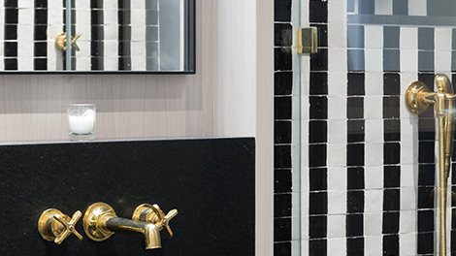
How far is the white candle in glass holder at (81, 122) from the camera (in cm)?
211.7
